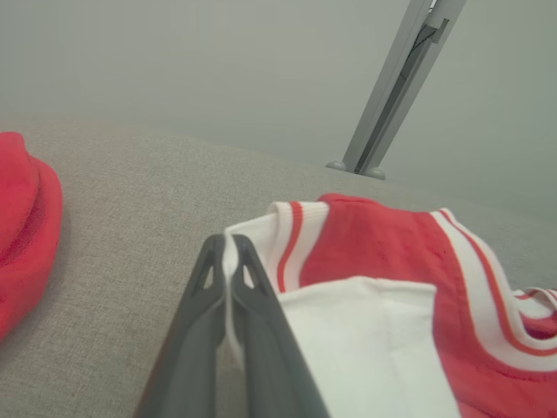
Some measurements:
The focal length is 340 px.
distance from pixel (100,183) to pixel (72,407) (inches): 6.6
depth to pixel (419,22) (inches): 20.5
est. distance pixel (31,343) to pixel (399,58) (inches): 23.3
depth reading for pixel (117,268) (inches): 7.7
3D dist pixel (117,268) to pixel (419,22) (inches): 21.5
